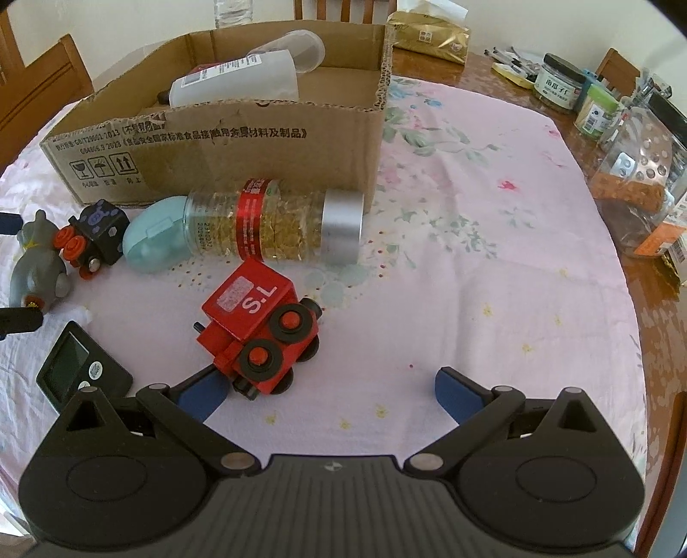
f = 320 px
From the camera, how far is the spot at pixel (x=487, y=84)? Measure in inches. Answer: 13.3 in
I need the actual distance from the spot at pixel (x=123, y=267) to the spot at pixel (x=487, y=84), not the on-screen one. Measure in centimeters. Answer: 48.0 cm
